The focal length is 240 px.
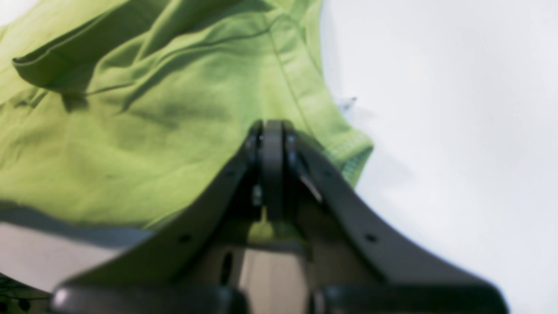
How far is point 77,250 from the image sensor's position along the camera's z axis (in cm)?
14.4

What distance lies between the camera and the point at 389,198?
113mm

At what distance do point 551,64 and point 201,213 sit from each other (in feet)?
0.539

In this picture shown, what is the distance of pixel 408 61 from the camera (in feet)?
0.410

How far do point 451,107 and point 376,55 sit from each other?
4.6 centimetres

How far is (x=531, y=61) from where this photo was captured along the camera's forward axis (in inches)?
4.34

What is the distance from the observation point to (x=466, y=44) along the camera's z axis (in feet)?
0.390

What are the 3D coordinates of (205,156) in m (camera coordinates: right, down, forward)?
(-0.041, -0.001, 0.133)

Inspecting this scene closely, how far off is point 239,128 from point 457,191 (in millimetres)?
110

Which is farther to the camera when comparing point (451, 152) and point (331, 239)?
point (451, 152)

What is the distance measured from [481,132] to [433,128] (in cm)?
2.0

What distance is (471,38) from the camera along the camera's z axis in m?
0.119

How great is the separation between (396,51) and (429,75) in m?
0.021

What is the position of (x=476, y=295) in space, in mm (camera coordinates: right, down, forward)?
(31, 22, 37)

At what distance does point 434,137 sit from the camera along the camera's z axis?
115mm

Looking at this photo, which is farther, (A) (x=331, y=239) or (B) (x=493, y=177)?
(B) (x=493, y=177)

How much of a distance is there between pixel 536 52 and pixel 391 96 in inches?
2.65

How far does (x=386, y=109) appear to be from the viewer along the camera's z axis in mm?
123

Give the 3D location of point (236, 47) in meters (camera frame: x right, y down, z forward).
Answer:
(-0.026, -0.064, 0.140)

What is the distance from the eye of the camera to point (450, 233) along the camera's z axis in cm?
10.5

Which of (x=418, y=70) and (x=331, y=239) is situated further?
(x=418, y=70)
